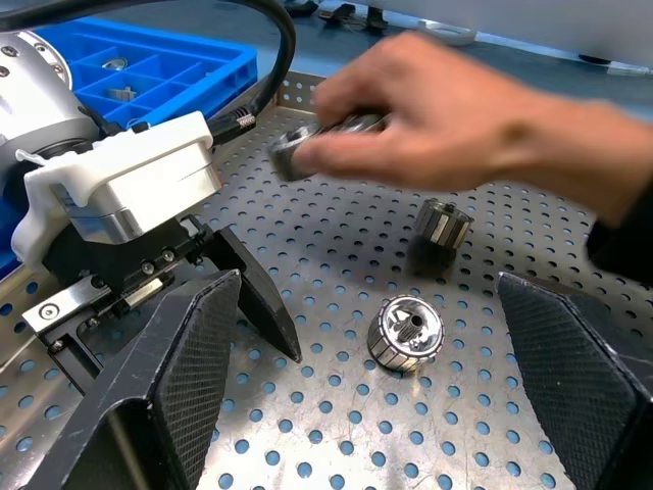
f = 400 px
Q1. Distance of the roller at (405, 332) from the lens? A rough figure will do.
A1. 20 cm

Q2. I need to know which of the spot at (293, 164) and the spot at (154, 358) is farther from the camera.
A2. the spot at (293, 164)

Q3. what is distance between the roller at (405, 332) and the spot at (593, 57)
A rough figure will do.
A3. 67 cm

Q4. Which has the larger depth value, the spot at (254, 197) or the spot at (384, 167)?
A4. the spot at (254, 197)

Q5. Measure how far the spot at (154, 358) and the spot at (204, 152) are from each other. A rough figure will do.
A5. 9 cm

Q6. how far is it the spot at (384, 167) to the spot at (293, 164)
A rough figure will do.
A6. 5 cm

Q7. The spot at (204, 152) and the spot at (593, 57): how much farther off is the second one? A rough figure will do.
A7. 49 cm

